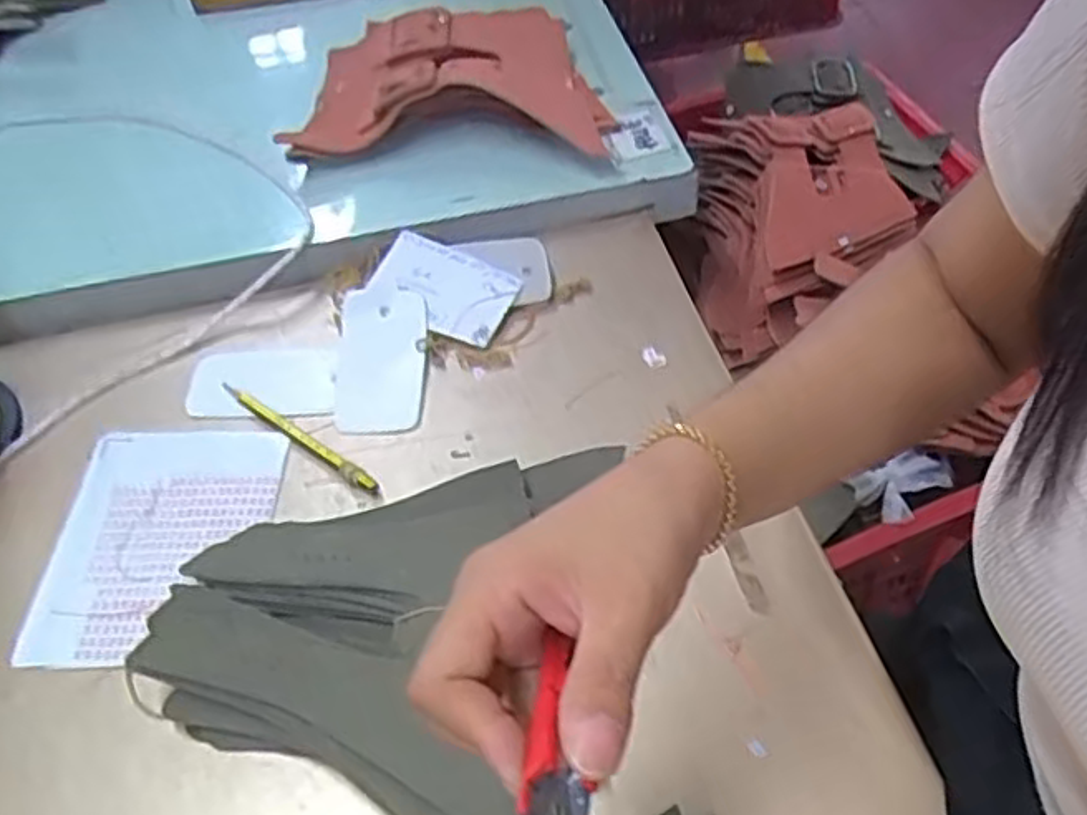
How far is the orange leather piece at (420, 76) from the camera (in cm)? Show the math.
Edge pixels: (281, 134), (611, 131)
True size parallel to the image plane ≈ 24.3 cm
Size in pixels = √((611 - 281)² + (134 - 131)²) = 330 px
Focal length ≈ 920 px
Distance = focal length · true size / size in pixels = 920 · 24.3 / 330 = 67.7 cm
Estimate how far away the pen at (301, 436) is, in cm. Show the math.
Edge pixels: (225, 386), (380, 494)
True size parallel to the image plane ≈ 11.2 cm
Size in pixels = √((380 - 225)² + (494 - 386)²) = 189 px
Distance = focal length · true size / size in pixels = 920 · 11.2 / 189 = 54.5 cm
